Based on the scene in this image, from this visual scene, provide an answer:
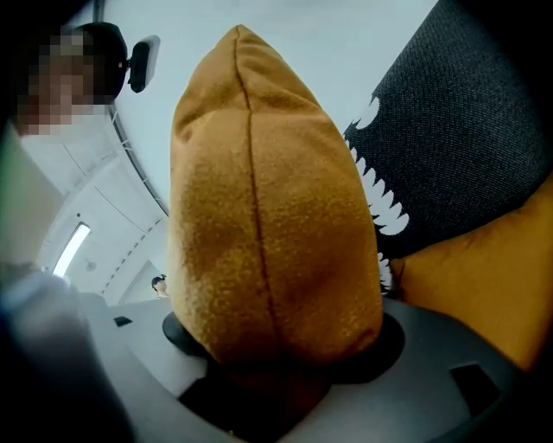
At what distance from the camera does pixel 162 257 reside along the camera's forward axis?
6.971 feet

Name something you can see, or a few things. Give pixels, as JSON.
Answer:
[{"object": "dark backrest", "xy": [467, 112]}]

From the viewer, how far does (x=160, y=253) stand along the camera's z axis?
2127 mm
